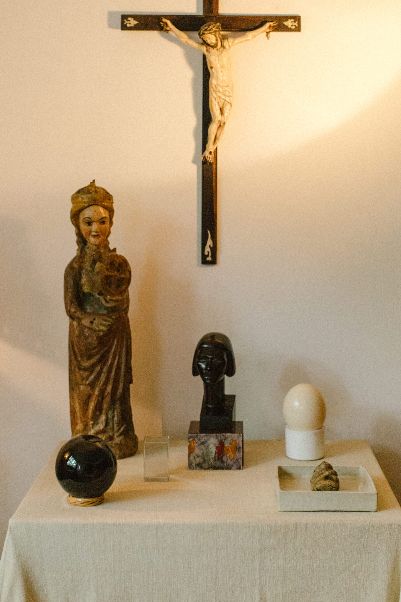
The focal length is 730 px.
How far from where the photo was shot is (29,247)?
2.28 metres

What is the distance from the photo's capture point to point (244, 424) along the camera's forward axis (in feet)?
7.75

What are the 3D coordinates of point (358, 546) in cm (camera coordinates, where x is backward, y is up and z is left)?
(-175, -57, -37)

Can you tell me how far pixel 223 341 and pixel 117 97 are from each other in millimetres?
826

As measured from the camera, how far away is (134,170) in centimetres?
224

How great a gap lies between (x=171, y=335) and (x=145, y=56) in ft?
2.87

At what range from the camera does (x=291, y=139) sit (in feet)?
7.32

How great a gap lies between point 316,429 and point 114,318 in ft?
2.09

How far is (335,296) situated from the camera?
2290mm

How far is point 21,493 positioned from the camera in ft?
7.82

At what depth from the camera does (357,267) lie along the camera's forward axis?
2.28m

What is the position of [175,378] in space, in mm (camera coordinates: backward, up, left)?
(-2335, -243, 81)

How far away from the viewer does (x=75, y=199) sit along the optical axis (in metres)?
1.98

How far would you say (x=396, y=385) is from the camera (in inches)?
91.6

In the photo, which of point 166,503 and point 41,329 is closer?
point 166,503

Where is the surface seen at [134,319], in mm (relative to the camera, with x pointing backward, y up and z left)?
(-2317, -56, 211)

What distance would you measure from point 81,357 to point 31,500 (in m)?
0.40

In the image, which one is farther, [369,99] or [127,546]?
[369,99]

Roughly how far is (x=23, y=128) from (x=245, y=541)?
1.37m

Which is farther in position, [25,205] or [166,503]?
[25,205]

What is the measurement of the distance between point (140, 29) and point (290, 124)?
54 centimetres
